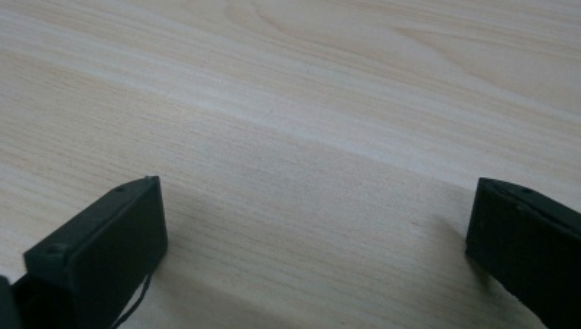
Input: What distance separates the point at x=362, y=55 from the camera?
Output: About 13.9 cm
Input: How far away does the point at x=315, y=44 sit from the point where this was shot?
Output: About 14.2 cm
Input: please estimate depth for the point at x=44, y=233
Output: About 10.0 cm
